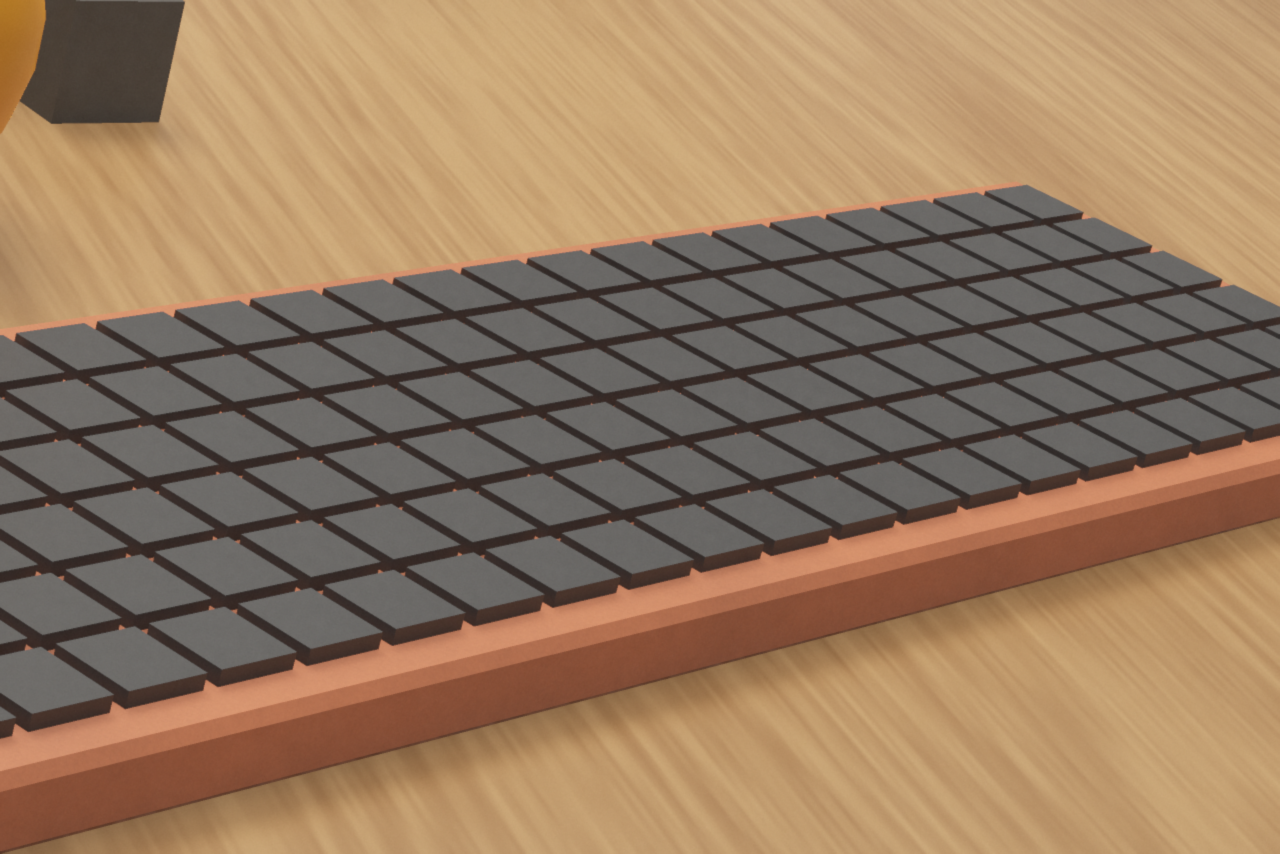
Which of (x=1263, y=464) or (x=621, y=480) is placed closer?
(x=621, y=480)

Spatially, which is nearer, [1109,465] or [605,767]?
[605,767]

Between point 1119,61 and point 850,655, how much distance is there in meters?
0.44

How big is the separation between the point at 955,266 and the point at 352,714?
0.29 m

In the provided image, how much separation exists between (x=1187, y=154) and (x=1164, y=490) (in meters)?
0.28

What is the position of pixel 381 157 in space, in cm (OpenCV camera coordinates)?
(-5.5, -5.7, 97.0)

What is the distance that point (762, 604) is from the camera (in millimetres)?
763

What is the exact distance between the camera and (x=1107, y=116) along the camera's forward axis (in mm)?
1140

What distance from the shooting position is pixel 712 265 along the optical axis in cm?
90.3

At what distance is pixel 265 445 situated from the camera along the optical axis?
0.76 m

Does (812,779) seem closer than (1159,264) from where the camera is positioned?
Yes

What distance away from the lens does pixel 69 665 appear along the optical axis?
2.191 feet

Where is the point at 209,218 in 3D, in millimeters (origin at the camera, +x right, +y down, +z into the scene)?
(-86, -42, 908)

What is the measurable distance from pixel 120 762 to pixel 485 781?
0.236 ft

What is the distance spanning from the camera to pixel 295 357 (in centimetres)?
80.0

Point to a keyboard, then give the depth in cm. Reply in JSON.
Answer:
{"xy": [581, 478], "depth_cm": 78.0}

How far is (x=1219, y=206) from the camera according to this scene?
3.577 ft

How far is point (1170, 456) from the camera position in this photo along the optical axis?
87.0cm
